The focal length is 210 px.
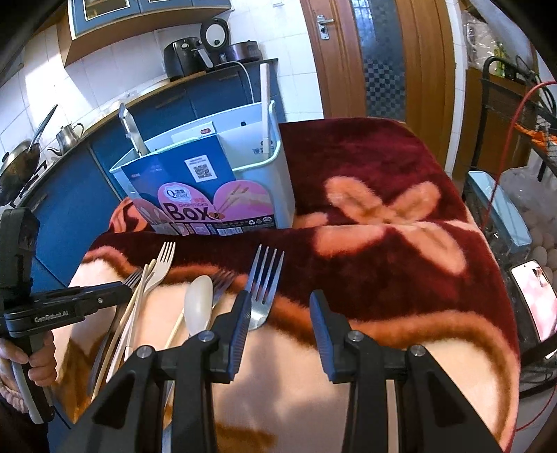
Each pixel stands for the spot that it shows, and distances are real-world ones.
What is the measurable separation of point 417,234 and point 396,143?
19.3 cm

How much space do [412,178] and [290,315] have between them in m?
0.212

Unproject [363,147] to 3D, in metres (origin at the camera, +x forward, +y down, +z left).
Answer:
(0.279, -0.140, -0.126)

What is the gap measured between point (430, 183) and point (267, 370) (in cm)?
25.6

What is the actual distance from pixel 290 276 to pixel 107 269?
0.255 m

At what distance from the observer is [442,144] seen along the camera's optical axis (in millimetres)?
939

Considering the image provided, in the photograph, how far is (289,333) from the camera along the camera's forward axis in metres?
0.135

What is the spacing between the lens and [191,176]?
15.8 centimetres

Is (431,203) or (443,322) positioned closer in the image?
(443,322)

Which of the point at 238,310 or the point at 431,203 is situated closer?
the point at 238,310

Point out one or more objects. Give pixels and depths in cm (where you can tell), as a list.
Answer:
- blanket [400,244]: 15.9 cm
- wire rack [510,109]
- white stick [265,104]: 15.8 cm
- phone [531,299]
- metal utensil [130,128]: 19.0 cm

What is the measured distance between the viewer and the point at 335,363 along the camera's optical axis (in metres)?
0.068

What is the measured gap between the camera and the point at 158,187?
6.80 inches

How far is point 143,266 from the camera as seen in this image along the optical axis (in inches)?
8.29

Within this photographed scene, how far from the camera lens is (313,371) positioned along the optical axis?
0.114 metres

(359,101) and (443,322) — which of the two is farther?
(359,101)

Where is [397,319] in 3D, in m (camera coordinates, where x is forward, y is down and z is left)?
(0.121, 0.052, -0.080)

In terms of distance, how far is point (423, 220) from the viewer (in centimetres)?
18.5
